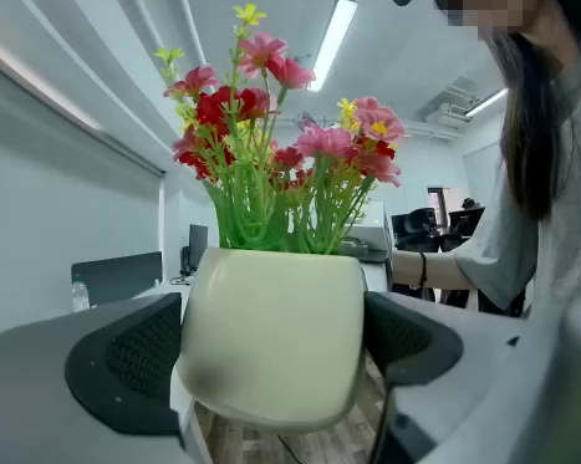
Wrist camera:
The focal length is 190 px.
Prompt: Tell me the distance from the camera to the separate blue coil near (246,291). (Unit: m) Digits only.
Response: can't see any separate blue coil

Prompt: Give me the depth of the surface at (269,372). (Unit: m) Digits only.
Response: 0.074

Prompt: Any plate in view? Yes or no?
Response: no

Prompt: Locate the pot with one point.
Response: (271,331)

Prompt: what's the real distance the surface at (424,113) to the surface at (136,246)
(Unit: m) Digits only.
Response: 4.409

